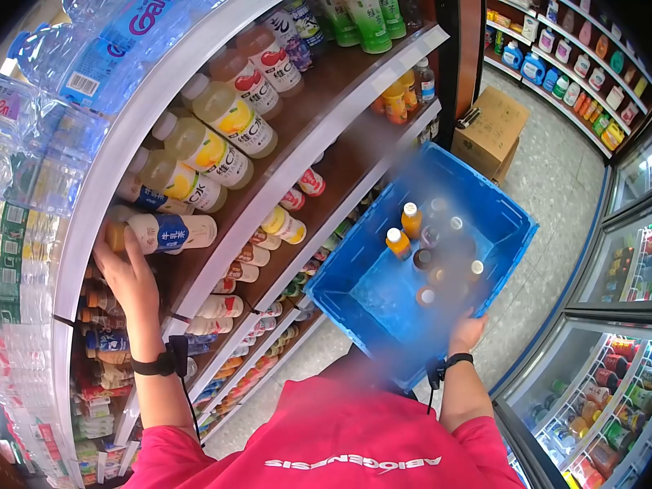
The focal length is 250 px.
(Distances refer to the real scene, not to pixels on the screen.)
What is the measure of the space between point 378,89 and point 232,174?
0.314 meters

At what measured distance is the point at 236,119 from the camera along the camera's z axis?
0.321 meters

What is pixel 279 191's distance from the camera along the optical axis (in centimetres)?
42.6

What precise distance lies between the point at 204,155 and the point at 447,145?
96.1 cm

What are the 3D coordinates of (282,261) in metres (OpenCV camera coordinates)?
(-0.127, 0.049, 0.729)

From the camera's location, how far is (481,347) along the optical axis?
109.0 centimetres

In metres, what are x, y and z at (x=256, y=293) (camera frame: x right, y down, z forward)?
(-0.216, 0.150, 0.743)

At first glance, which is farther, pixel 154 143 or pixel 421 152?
pixel 421 152

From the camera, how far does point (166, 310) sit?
0.446 metres

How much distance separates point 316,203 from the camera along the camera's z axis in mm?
797

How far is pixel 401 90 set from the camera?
1.855ft

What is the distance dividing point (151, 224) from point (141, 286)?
0.085 m

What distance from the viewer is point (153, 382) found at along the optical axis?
0.836 ft

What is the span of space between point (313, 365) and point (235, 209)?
4.381 ft

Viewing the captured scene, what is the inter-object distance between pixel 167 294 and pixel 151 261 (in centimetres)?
8.5

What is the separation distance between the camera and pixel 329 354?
140.0cm

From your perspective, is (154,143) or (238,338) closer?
(154,143)

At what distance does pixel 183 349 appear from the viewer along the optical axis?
1.128ft

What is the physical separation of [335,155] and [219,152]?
0.468 metres

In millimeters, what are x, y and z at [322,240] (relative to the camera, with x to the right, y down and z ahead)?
(-9, -12, 730)
